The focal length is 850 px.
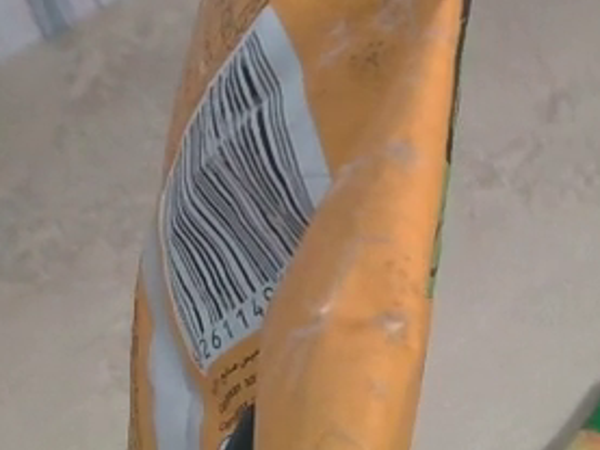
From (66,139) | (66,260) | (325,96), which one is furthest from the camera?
(66,139)

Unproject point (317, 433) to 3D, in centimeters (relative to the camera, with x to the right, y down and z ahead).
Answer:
(0.1, 1.7, 6.9)

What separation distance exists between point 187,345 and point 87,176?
47.2cm

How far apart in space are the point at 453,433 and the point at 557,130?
0.754ft

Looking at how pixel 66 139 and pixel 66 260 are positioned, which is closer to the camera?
pixel 66 260

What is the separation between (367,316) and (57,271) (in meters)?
0.51

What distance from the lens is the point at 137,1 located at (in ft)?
2.21

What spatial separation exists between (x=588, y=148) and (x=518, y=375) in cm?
17.5

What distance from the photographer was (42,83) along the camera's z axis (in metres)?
0.64

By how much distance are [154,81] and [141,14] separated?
72 mm

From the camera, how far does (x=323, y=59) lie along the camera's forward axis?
0.10m

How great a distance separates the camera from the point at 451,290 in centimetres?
54.1

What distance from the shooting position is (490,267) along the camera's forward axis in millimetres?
546

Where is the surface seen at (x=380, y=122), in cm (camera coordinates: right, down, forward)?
(0.8, -1.0, 8.2)

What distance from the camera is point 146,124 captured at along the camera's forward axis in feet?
2.01

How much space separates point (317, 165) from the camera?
10.0 cm

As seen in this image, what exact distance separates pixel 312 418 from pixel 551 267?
1.640 ft

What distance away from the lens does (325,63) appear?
99 mm

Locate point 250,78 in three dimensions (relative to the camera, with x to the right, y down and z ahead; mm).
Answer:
(-7, -20, 114)

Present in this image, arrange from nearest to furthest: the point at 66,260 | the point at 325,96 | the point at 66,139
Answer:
the point at 325,96 < the point at 66,260 < the point at 66,139

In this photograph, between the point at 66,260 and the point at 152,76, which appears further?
the point at 152,76

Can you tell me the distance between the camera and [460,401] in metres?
0.51

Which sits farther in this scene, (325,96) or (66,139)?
(66,139)
